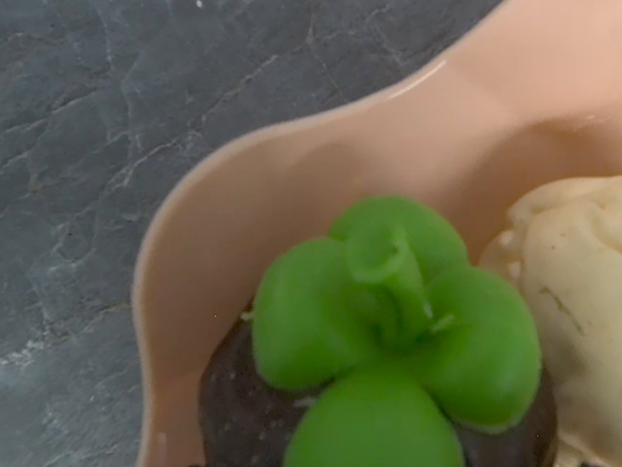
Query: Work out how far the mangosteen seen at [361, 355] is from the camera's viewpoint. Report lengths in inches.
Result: 3.1
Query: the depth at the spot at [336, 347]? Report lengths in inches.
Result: 3.1
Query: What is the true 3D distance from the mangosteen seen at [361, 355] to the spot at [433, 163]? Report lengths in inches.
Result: 2.4
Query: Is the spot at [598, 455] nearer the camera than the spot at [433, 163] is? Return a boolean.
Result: True
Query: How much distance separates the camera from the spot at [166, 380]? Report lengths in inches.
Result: 4.5
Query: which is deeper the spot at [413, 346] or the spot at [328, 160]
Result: spot at [328, 160]
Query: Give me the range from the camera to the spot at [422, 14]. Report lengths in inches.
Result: 6.4
